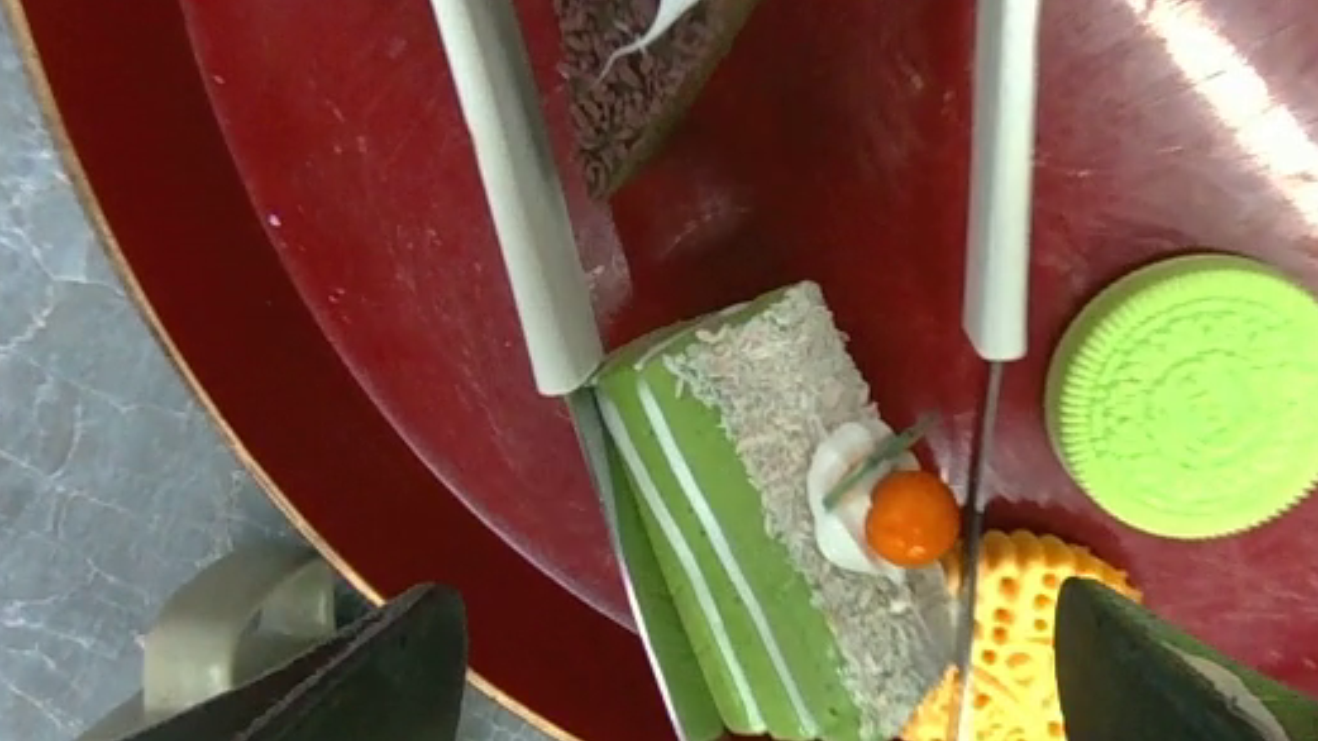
How wide do my fingers need to spread to hold the green round?
4.3 cm.
What is the depth value of the brown slice at (628, 99)?
14.0 cm.
